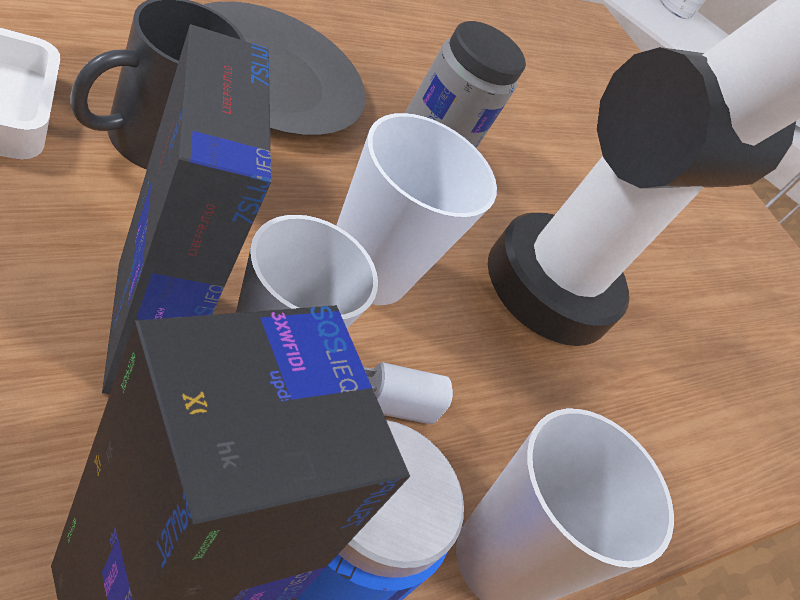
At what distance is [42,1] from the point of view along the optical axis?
0.634m

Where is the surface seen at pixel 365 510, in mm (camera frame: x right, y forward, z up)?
(-11, 276, -69)

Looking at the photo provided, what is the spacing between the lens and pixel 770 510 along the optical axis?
63.0 centimetres

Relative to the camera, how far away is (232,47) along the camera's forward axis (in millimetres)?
394

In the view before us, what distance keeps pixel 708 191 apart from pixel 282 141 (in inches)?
19.48

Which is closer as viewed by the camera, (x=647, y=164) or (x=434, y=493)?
(x=434, y=493)

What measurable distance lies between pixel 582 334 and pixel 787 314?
30.3cm

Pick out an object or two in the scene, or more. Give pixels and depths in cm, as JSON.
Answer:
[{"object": "cup", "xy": [582, 497], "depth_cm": 48.7}, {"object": "jar", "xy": [470, 80], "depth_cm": 66.0}]

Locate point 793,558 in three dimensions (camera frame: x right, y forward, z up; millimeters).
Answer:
(781, 1665, -513)

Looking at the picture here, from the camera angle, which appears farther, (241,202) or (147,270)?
(147,270)

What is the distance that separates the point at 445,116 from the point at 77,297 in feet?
1.096

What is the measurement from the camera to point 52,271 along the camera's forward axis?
0.490 m

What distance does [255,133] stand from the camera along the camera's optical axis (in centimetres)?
36.3

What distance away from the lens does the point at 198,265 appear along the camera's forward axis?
0.384 m

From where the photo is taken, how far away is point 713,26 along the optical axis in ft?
5.987

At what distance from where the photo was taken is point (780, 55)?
0.470 m

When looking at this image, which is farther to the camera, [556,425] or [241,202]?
[556,425]

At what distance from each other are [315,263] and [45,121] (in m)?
0.193
